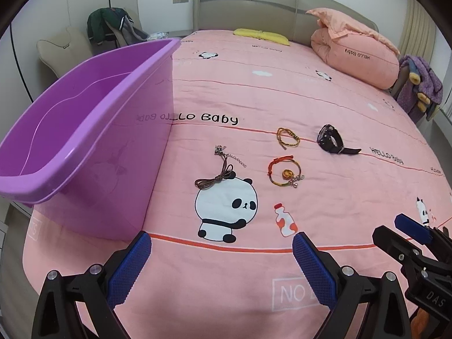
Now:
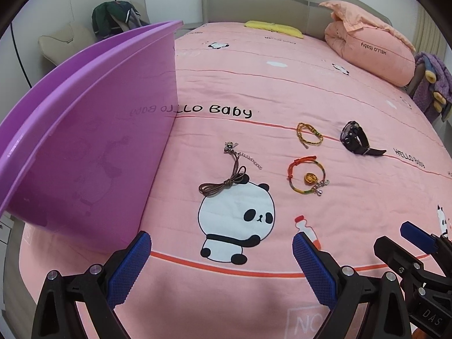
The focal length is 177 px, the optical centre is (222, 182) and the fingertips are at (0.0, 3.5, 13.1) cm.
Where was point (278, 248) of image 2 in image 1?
[261, 229]
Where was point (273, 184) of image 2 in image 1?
[256, 179]
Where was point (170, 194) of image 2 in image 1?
[171, 187]
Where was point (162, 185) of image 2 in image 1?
[164, 180]
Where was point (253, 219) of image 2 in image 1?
[240, 206]
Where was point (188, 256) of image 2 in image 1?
[188, 237]
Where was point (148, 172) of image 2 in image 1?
[152, 170]
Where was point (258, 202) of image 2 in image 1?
[243, 193]
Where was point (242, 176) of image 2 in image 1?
[229, 172]
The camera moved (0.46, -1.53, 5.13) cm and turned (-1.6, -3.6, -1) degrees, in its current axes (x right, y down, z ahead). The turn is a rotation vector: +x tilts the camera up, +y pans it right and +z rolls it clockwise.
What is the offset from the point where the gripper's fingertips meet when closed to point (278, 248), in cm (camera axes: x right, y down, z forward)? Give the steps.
Match in image 1: (261, 229)
Lens distortion: too large to triangulate
Depth ≈ 18.6 cm
Right of the camera ≈ 6.4 cm
Down from the camera ≈ 7.5 cm
Offset = (right, down, depth) − fingertips = (6.4, 7.5, 18.6) − (0.0, 3.5, 13.1) = (6.4, 4.0, 5.5) cm
Would the fingertips close on that exact spot? no
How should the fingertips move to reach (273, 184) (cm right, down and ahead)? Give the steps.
Match in image 1: (256, 179)
Lens distortion: small
Without the rotation = (256, 179) rotated by (1.6, 3.6, 1) degrees = (268, 175)
Shift in y = 175 − 184 = -9 px, too small to triangulate
Depth ≈ 23.1 cm
Right of the camera ≈ 6.9 cm
Down from the camera ≈ 0.2 cm
Offset = (right, down, depth) − fingertips = (6.9, 0.2, 23.1) − (0.0, 3.5, 13.1) = (6.9, -3.3, 10.0) cm
Would the fingertips close on that exact spot? no
